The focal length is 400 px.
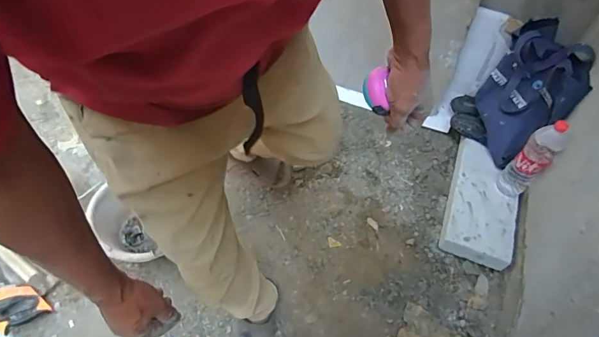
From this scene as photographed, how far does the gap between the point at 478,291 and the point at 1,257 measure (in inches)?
53.14

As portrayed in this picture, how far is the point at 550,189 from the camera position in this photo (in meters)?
1.047

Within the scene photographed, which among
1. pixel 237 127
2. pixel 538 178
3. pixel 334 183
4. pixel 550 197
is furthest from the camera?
pixel 334 183

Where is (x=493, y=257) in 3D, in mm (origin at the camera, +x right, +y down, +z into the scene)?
(554, 253, 1138)

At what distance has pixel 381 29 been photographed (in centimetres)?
132.9

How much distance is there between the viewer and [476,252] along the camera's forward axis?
45.83 inches

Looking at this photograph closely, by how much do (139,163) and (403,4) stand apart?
404mm

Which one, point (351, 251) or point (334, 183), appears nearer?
point (351, 251)

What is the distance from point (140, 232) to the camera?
3.775 ft

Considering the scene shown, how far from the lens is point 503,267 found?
1.124 meters

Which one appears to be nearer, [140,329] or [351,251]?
[140,329]

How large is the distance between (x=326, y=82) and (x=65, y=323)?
92.9cm

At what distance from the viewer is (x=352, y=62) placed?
1.407 meters

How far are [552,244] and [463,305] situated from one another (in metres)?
0.322

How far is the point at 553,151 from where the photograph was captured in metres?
1.046

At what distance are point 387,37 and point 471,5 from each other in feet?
0.874

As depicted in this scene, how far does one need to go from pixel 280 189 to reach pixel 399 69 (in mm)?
839

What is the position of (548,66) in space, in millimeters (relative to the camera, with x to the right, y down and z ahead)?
(748, -306, 1197)

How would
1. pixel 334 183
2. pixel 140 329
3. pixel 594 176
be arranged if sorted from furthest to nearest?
pixel 334 183
pixel 594 176
pixel 140 329

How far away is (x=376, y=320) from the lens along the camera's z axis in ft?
3.585

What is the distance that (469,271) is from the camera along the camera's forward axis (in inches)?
47.72

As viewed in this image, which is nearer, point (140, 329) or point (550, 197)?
point (140, 329)

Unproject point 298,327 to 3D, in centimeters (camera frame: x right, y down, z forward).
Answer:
(-0.3, 42.8, 107.8)
